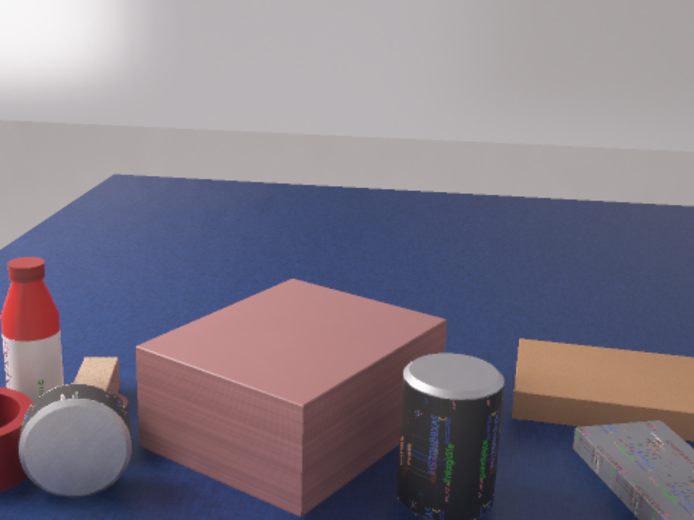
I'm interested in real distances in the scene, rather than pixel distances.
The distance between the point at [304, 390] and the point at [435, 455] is 10.7 centimeters.
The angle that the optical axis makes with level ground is 18 degrees.
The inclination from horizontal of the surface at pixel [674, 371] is 0 degrees.
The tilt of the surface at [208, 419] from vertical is 0 degrees.
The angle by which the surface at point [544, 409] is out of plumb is 0 degrees.
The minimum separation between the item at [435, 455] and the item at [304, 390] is 3.5 centimeters.
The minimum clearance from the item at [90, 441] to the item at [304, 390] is 3.6 centimeters.
